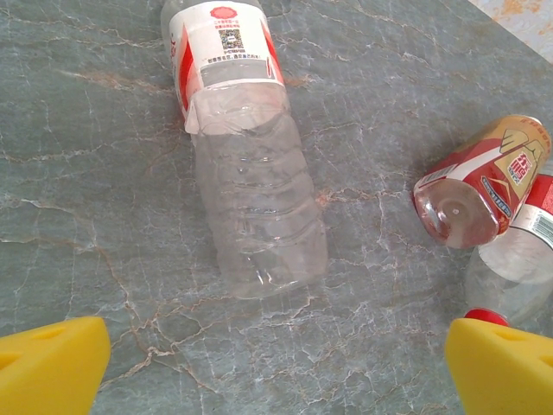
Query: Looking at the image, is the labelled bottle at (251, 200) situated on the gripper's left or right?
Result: left
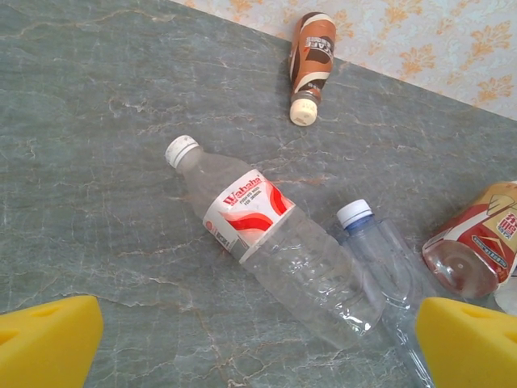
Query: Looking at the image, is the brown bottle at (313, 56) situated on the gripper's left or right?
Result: right
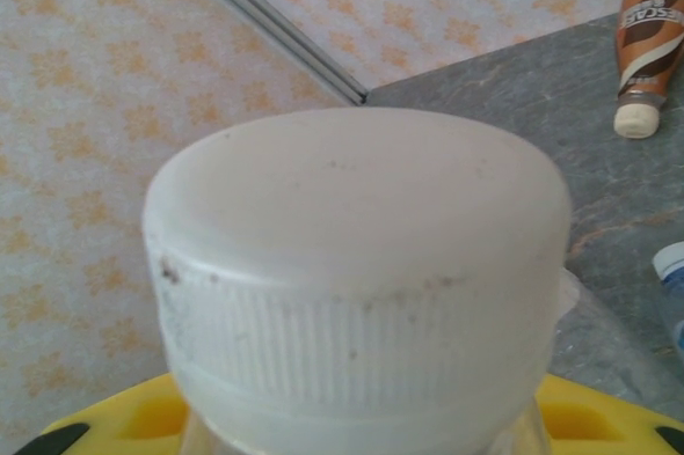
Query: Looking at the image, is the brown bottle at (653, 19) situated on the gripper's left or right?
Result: right
